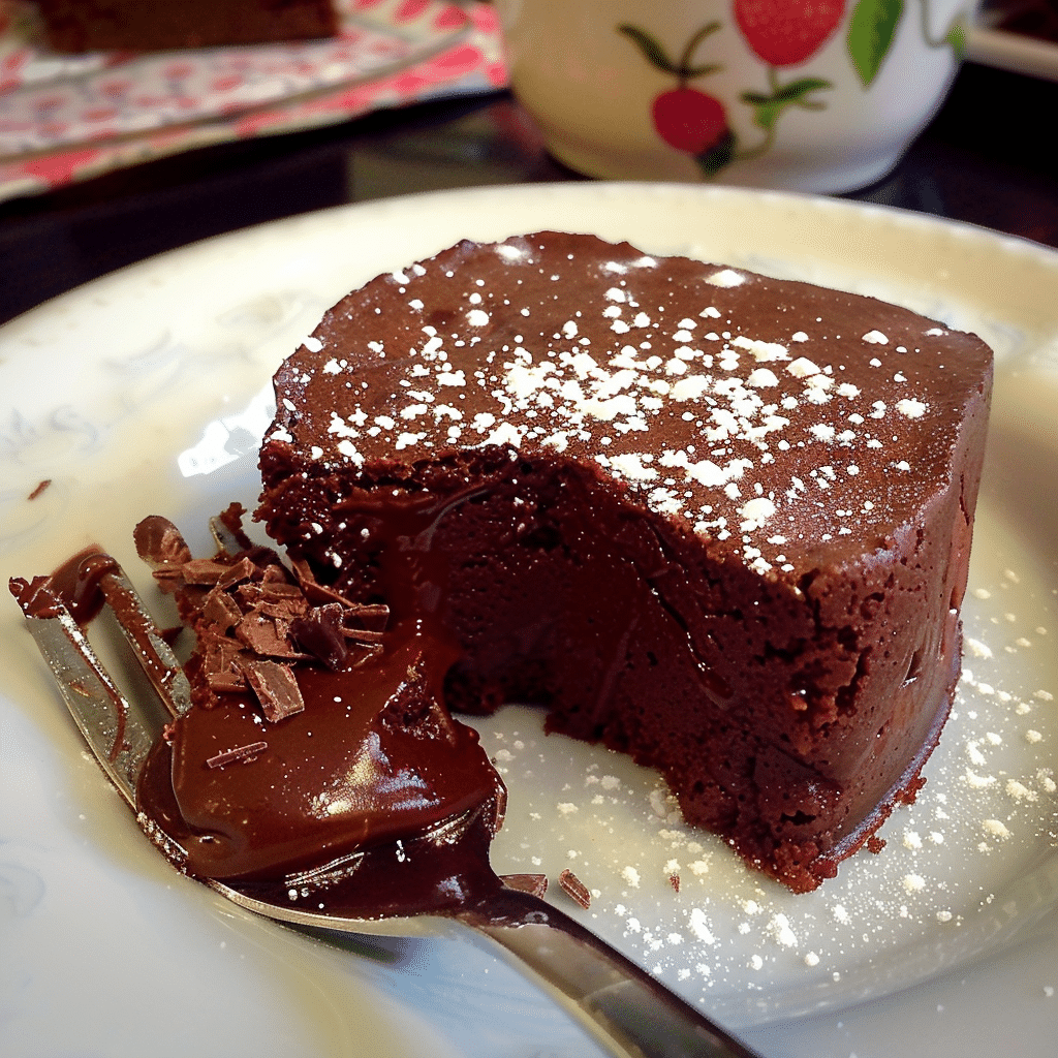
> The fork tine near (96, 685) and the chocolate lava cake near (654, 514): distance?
around 2.3 in
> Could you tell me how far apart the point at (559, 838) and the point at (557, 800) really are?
around 0.2 in
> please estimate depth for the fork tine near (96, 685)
around 6.1 in
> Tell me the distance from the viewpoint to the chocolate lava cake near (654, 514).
around 5.8 in
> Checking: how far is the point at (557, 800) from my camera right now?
around 6.4 in
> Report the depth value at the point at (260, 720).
around 5.9 in
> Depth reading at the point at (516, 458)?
around 6.1 in
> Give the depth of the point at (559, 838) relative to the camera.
around 6.2 in
